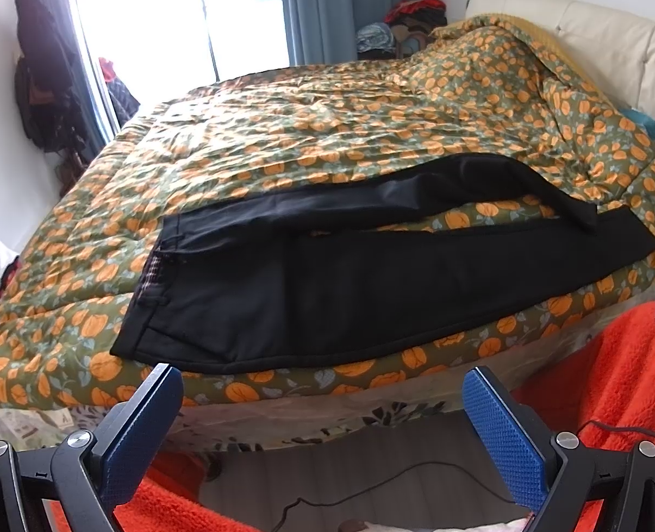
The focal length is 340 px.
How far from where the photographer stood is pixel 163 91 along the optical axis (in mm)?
2590

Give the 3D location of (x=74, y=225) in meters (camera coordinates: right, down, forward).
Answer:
(-0.680, -0.114, 0.713)

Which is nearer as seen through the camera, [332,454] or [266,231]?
[266,231]

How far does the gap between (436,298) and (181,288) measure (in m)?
0.357

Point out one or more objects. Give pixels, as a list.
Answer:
- cable (370, 488)

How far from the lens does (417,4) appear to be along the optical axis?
1.922 metres

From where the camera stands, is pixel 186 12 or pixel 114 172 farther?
pixel 186 12

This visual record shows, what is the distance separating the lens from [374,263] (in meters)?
0.473

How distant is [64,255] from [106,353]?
410 mm

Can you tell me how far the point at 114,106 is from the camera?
8.188 feet

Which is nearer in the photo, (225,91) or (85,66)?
(225,91)

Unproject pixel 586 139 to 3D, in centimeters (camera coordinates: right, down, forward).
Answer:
(73.3, -35.9, 68.7)

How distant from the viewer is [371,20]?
217.3 centimetres

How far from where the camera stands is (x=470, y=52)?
1.111m

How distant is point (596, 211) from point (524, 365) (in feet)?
1.140

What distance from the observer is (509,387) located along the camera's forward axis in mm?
569

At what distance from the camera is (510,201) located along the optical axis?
578 millimetres

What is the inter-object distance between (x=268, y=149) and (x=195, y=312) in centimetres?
57.4
